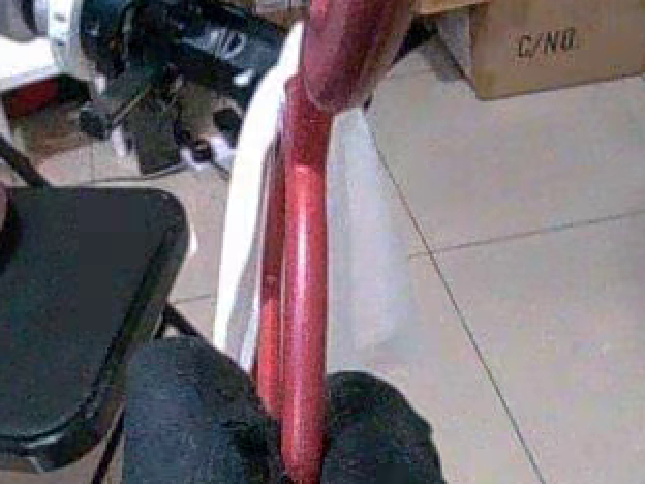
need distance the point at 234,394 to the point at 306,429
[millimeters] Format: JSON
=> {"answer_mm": 8}
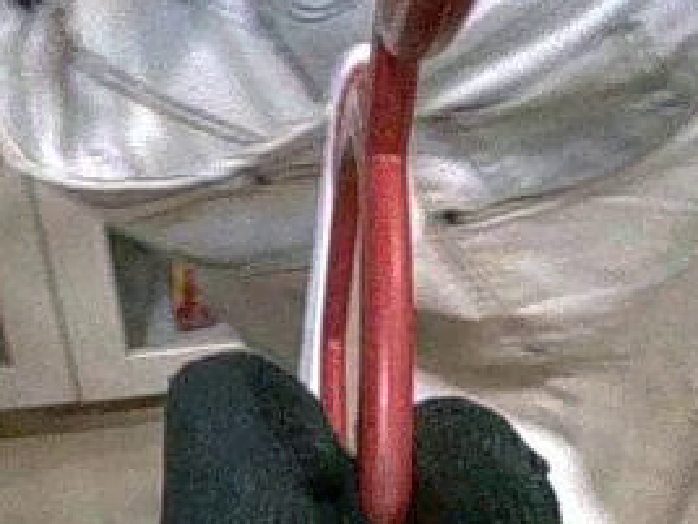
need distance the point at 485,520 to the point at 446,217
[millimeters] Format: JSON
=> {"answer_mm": 365}
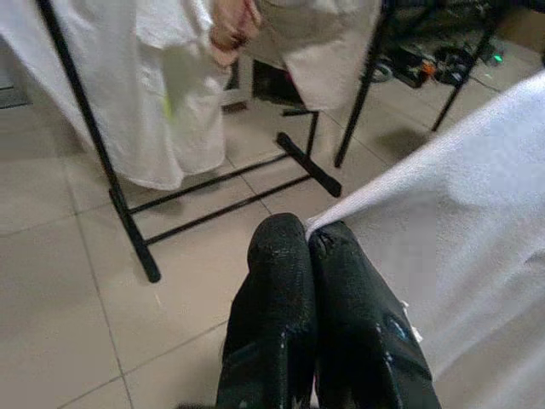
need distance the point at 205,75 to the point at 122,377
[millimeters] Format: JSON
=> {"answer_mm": 690}
